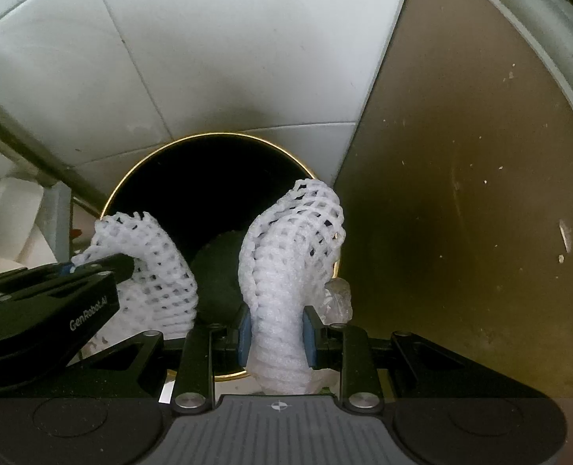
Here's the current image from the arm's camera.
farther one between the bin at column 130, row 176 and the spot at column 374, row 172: The spot at column 374, row 172.
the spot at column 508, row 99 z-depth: 3.9 inches.
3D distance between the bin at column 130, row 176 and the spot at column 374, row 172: 9.6 inches.
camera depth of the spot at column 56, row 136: 9.3 inches.
